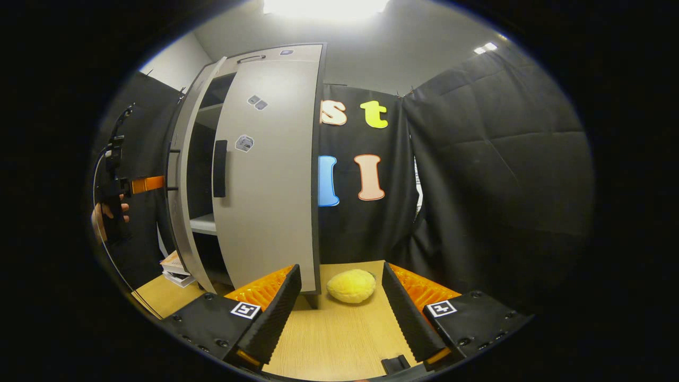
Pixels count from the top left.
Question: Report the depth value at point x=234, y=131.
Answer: 30.5 cm

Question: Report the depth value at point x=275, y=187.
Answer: 35.7 cm

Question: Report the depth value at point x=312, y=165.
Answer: 38.3 cm

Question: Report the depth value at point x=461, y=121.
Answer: 61.4 cm

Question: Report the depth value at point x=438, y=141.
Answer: 80.1 cm

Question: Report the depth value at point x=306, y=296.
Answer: 52.5 cm

